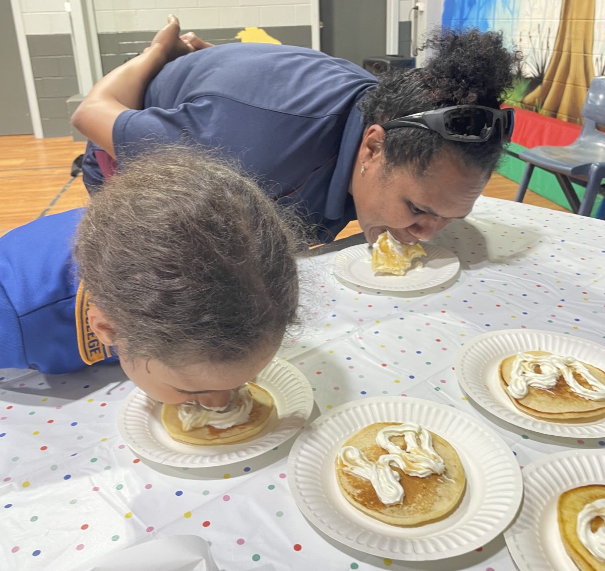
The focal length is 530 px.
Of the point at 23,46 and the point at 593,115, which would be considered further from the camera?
the point at 23,46

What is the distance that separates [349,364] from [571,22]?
11.3ft

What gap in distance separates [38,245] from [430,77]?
0.98 m

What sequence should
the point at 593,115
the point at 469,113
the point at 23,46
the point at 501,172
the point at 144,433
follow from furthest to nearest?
the point at 23,46
the point at 501,172
the point at 593,115
the point at 469,113
the point at 144,433

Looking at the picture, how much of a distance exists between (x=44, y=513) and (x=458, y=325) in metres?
0.87

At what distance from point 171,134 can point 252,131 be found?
0.21 metres

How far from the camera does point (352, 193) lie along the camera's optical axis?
5.22ft

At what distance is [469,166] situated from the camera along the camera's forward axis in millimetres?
1298

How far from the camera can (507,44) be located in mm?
4152

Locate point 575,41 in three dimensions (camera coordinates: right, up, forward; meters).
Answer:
(1.76, 1.57, 3.43)

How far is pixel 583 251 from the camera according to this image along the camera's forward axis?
1549mm

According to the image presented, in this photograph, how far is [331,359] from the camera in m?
1.09

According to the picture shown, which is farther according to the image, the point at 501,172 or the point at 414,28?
the point at 414,28

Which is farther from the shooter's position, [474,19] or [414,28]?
[414,28]

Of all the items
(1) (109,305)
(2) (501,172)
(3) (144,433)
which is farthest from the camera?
(2) (501,172)

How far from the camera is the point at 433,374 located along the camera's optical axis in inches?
40.7

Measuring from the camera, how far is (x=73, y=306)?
978 millimetres

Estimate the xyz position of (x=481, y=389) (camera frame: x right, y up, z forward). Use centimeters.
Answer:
(32, -19, 95)

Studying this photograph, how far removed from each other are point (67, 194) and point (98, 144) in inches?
113

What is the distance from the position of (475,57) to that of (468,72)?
4 centimetres

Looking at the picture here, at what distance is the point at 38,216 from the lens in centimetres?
357

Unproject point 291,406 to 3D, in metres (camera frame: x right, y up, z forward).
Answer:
(-0.02, -0.21, 0.91)

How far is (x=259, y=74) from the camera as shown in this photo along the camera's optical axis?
58.1 inches
